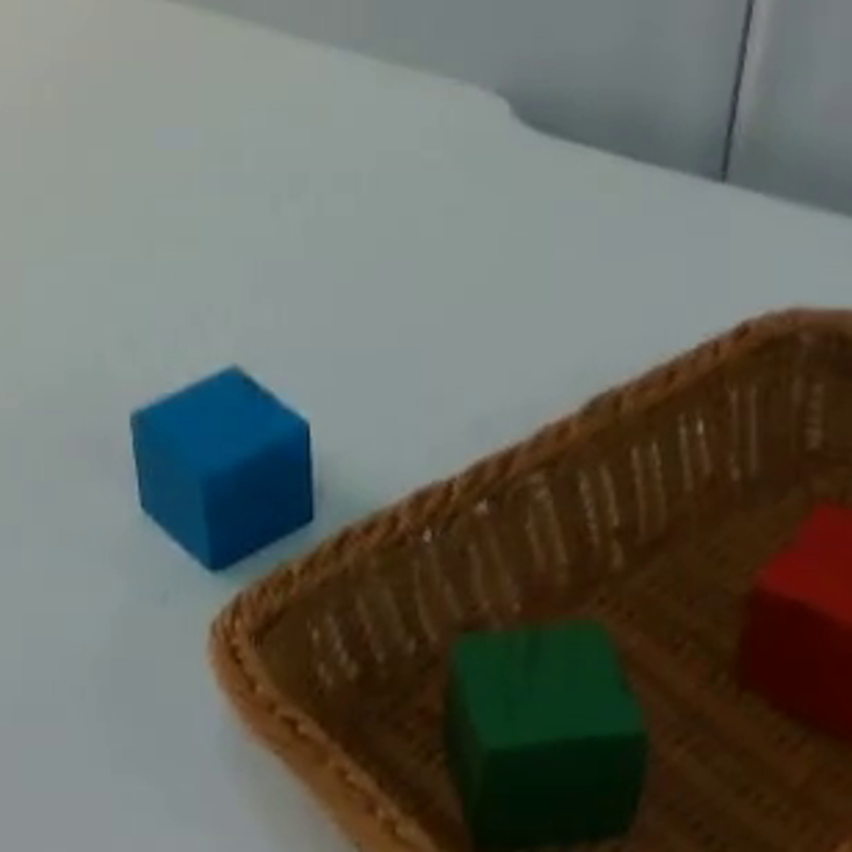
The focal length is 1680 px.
What's the distance to the blue cube near (222,455) from the camera position? (in inches) Leave out the unit.
Answer: 24.0
how far is the green cube near (549,745) from the blue cube near (222,455) in real life
(in inches) Leave out the unit.
Answer: 7.2
How far does the basket lie from the point of view of this shot? (in inches) Leave out the unit.
Answer: 24.0
Set the gripper width for the green cube near (549,745): how wide is it? (in inches) Leave out the unit.
Answer: 2.3
If you measured straight from the basket near (634,518) to the red cube near (850,607) with a ruler, what would you get? (in inches) Leave out the unit.
Answer: 4.2
